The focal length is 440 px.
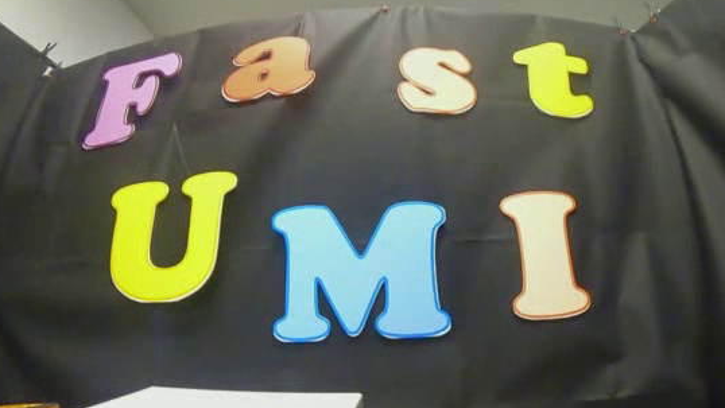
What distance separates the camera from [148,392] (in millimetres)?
671

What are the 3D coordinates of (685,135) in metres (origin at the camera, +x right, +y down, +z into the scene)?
(0.715, -0.237, 0.788)

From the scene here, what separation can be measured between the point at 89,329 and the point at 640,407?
1218mm

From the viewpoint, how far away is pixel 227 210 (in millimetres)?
900

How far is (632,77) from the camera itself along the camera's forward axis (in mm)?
951

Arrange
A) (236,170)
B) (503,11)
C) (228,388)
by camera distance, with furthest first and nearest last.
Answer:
(503,11) > (236,170) > (228,388)

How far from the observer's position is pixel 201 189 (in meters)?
0.922

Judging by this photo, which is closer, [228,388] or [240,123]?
[228,388]

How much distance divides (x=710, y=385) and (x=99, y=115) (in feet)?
5.403

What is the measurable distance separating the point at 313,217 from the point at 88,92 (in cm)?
88.4

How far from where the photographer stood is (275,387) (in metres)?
0.752

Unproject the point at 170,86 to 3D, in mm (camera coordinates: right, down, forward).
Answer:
(-517, -389, 1063)

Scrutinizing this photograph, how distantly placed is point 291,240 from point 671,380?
2.777ft

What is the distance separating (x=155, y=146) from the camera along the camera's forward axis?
986mm

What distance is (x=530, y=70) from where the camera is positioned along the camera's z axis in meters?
0.997

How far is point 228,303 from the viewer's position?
82.3 cm

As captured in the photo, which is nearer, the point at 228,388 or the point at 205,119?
the point at 228,388

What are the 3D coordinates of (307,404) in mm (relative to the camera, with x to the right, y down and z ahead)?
(-91, 338, 582)

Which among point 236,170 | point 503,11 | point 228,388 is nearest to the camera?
point 228,388

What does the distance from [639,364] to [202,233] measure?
0.957 m

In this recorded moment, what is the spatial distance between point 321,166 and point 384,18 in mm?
556

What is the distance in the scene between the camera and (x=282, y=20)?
1139mm
